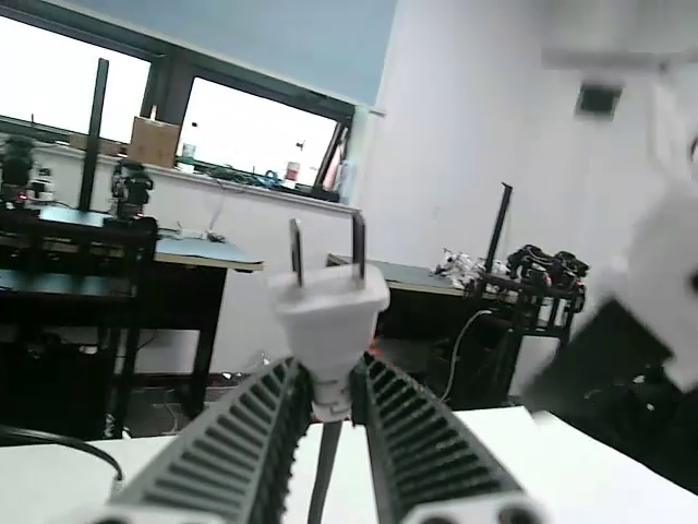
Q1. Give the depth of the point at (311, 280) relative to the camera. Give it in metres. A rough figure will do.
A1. about 0.1 m

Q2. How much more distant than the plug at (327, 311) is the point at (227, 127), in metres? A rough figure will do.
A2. about 2.0 m

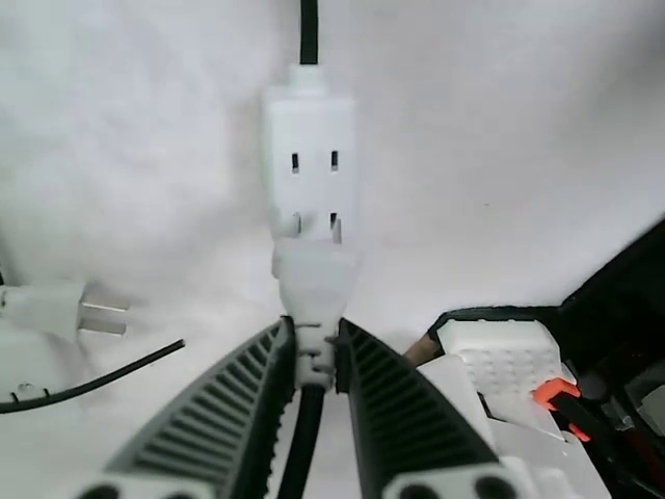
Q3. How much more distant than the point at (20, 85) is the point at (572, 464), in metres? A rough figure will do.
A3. about 0.1 m

